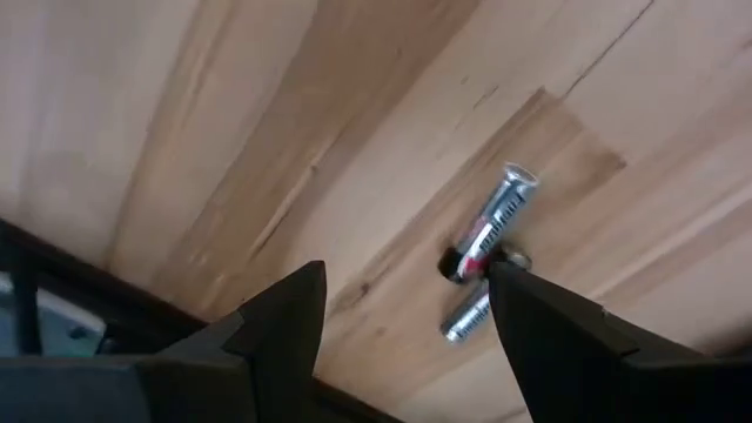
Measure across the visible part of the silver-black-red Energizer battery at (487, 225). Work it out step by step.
True size ≈ 5.2 cm
Opposite edges: (450, 280), (525, 171)
Apparent size = √((525 − 450)² + (280 − 171)²) = 132 px
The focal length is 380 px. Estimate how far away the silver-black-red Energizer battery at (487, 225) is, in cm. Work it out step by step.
Depth = focal length × true size ÷ apparent size = 380 × 5.2 ÷ 132 = 15.0 cm
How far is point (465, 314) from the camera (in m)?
0.17
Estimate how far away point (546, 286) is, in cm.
8.9
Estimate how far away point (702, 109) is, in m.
0.12
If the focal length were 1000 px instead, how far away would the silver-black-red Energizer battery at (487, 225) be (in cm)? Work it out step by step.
Depth = focal length × true size ÷ apparent size = 1000 × 5.2 ÷ 132 = 39.4 cm
